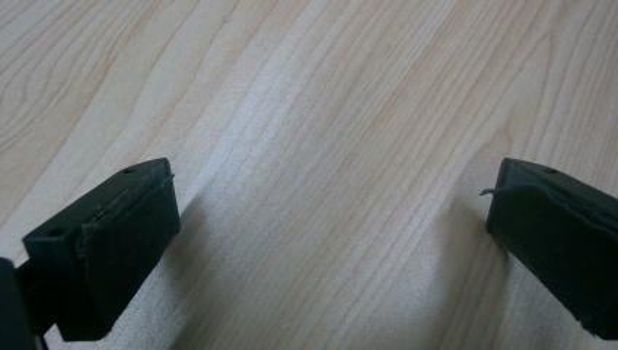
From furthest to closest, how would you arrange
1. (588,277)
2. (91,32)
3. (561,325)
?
(91,32), (561,325), (588,277)

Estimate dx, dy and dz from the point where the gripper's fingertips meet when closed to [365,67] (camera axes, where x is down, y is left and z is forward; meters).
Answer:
(-0.047, -0.011, 0.006)

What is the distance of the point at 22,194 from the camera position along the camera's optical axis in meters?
0.097

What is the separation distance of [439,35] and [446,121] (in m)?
0.041

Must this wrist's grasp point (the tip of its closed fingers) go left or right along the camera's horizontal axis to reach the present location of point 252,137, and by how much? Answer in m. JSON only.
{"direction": "left", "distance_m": 0.029}

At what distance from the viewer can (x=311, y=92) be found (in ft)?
0.373

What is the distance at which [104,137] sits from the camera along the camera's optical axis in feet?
0.346

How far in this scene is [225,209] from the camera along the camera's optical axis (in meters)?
0.096

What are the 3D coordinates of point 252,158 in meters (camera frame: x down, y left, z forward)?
(-0.005, 0.018, 0.103)

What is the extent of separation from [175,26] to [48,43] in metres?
0.049

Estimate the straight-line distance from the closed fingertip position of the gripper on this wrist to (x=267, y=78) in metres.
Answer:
0.049

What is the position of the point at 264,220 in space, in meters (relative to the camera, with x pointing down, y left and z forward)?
(0.014, 0.013, 0.094)

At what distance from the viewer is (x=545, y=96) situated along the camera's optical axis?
114 millimetres

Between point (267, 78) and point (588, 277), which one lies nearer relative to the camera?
point (588, 277)

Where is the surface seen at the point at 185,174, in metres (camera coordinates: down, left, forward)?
(0.000, 0.039, 0.100)

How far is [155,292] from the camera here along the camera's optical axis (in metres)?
0.086

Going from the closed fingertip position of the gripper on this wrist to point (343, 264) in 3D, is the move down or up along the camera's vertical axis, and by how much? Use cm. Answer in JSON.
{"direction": "down", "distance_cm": 1.9}

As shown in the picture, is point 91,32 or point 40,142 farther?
point 91,32

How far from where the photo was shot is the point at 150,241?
0.071 meters

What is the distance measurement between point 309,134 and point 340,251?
40 millimetres

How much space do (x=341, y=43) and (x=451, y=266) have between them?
8.9cm

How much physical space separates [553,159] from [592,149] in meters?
0.015

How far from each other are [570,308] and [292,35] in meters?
0.119

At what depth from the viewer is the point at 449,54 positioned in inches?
4.80

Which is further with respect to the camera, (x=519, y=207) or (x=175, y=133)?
(x=175, y=133)

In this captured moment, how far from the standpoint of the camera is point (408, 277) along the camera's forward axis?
8.8 cm

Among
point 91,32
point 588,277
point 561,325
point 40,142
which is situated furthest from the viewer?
point 91,32
